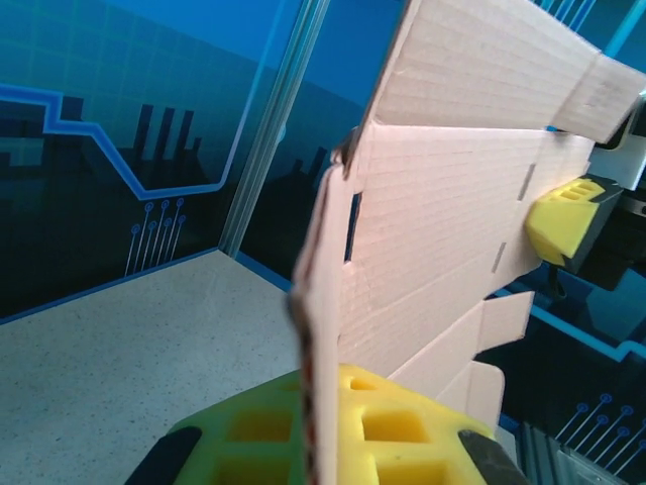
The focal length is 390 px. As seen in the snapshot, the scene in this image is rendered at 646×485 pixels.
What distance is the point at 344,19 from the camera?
751mm

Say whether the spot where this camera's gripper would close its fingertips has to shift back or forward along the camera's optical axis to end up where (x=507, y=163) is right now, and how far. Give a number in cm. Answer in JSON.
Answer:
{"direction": "forward", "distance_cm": 7.6}

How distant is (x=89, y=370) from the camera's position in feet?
1.594

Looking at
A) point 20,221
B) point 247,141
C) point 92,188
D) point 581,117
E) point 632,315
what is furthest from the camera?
point 247,141

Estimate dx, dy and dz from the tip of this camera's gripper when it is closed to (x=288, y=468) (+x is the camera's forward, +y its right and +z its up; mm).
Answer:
(-37, -6, 2)

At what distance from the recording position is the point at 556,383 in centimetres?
72.2

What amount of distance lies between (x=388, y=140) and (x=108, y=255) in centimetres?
64.6

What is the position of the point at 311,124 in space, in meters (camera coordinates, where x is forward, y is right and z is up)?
(0.819, -0.024, 0.244)

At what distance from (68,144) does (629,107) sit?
1.842ft

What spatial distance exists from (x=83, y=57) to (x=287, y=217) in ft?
1.655

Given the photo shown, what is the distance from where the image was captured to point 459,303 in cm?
19.4

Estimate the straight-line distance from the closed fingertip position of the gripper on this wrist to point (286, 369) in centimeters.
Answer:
56.8

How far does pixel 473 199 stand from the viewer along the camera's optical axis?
15.7 centimetres

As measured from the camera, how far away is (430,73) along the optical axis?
0.099 meters

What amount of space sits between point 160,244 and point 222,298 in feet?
0.509

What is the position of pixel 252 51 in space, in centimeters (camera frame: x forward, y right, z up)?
(69.9, -12.5, 34.1)

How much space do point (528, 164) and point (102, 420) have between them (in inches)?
19.24

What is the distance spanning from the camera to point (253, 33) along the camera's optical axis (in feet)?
2.230

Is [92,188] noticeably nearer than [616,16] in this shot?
Yes

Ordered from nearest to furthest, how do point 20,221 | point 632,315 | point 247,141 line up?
point 20,221 → point 632,315 → point 247,141

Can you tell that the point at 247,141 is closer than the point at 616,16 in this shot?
No

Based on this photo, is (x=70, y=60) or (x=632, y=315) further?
(x=632, y=315)

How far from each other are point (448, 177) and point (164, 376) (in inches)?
20.04

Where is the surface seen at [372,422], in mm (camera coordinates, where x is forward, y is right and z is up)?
(70, 9, -32)

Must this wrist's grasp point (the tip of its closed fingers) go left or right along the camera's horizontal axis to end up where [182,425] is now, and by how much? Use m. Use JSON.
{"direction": "left", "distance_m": 0.025}

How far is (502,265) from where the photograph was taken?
8.80 inches

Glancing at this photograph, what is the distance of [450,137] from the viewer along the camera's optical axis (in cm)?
12.5
